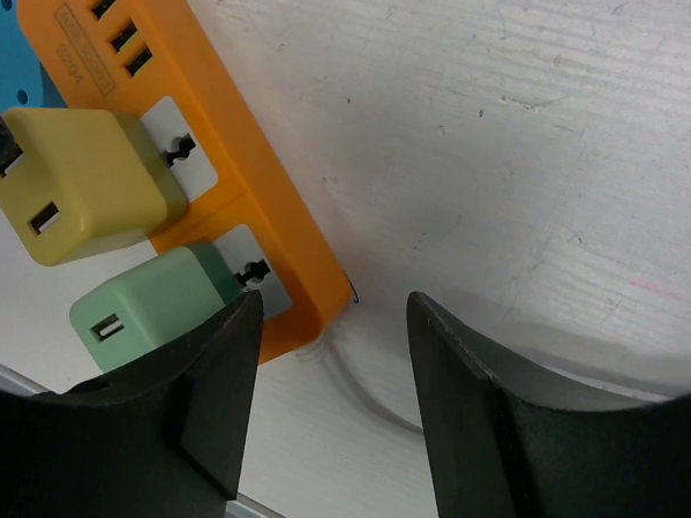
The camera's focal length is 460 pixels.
<question>To protect a centred gripper from the green plug at (152, 303), on which side should a bumper pad go, right or left?</question>
<answer>left</answer>
<question>To centre the orange socket strip in the photo, should the orange socket strip be slid right or left, as seen from the camera?</question>
<answer>right</answer>
